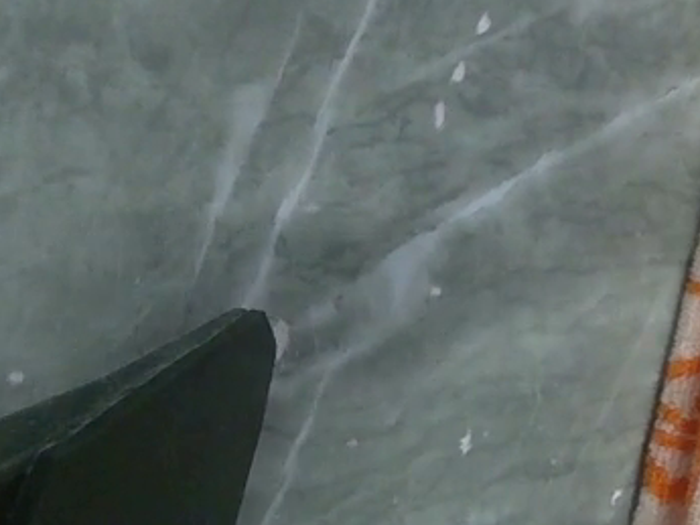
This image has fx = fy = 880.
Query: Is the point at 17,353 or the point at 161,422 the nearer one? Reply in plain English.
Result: In this photo, of the point at 17,353 and the point at 161,422, the one closer to the camera is the point at 161,422.
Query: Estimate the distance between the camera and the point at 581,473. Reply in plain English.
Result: In camera coordinates, the point at 581,473 has a depth of 7.9 inches.
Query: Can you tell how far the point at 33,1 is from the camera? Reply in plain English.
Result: Looking through the camera, the point at 33,1 is about 5.6 inches away.
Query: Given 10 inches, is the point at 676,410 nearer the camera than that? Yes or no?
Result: yes
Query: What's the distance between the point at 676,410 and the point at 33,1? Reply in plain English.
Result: In the real scene, the point at 676,410 and the point at 33,1 are separated by 6.0 inches, point to point.
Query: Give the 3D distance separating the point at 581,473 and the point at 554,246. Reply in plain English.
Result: From the point at 581,473 to the point at 554,246 it is 2.2 inches.
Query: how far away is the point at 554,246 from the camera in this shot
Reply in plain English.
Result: The z-distance from the camera to the point at 554,246 is 7.2 inches.
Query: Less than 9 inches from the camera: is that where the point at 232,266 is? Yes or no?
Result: yes
